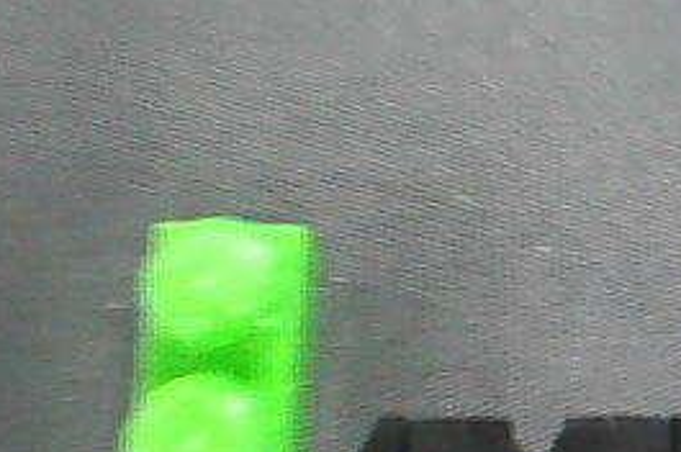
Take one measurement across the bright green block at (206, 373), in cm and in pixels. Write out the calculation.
Actual size ≈ 3.4 cm
Endpoints: (138, 370), (304, 378)
Size in pixels = √((304 − 138)² + (378 − 370)²) = 166 px
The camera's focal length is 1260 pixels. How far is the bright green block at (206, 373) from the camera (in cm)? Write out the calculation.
Depth = focal length × actual size ÷ size in pixels = 1260 × 3.4 ÷ 166 = 25.8 cm
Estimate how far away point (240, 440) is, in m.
0.253
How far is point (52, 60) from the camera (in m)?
0.311
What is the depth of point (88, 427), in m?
0.291
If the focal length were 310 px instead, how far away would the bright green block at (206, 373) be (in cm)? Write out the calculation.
Depth = focal length × actual size ÷ size in pixels = 310 × 3.4 ÷ 166 = 6.3 cm
